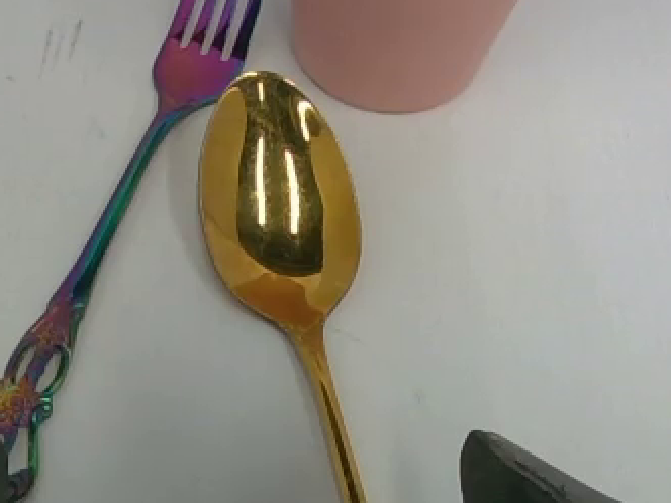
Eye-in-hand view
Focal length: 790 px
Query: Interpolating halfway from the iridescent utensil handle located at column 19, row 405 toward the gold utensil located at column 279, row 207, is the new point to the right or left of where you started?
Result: right
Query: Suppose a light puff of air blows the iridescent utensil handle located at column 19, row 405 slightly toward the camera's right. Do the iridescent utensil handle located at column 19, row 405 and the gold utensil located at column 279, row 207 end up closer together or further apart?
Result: closer together
